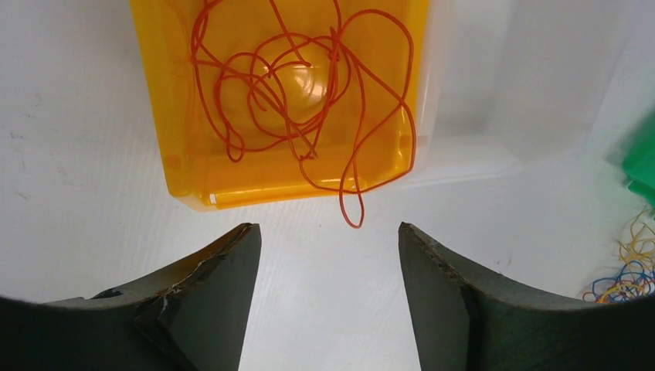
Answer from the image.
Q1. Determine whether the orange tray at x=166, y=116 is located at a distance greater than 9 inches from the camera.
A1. nope

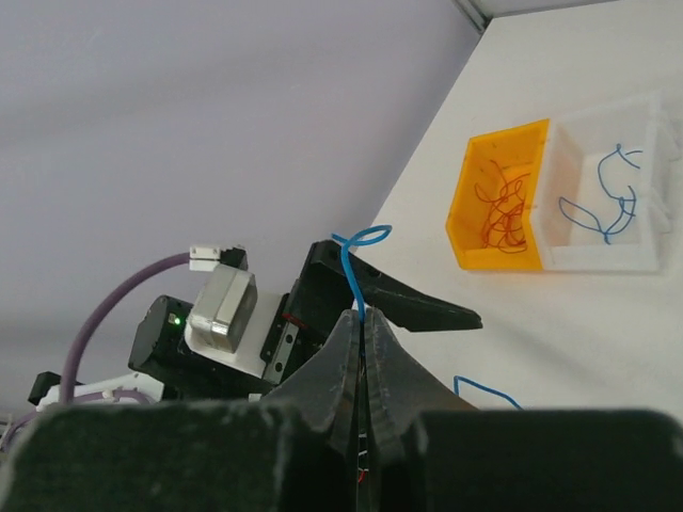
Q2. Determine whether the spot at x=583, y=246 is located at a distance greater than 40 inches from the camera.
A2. nope

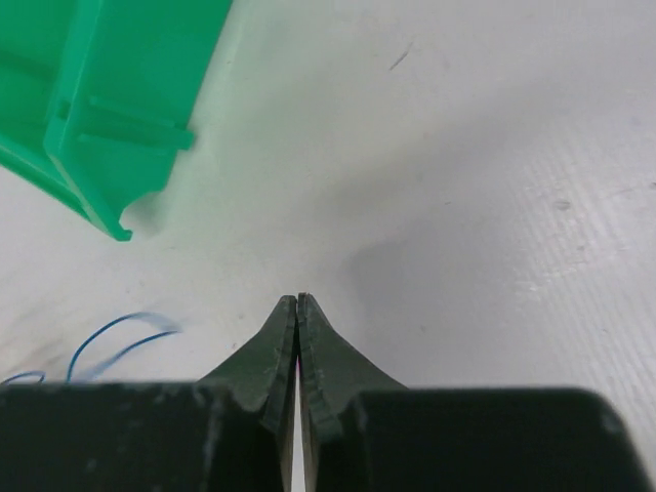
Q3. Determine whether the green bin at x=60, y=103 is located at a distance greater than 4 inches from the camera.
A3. yep

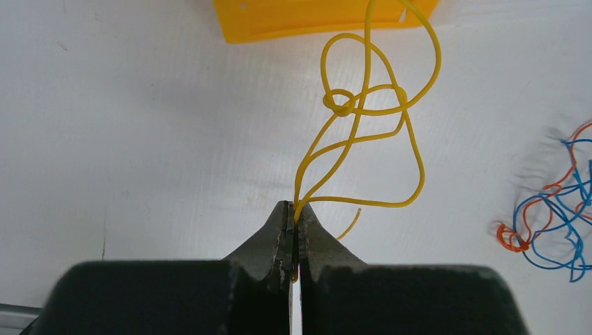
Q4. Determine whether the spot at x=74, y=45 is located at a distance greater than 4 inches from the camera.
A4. yep

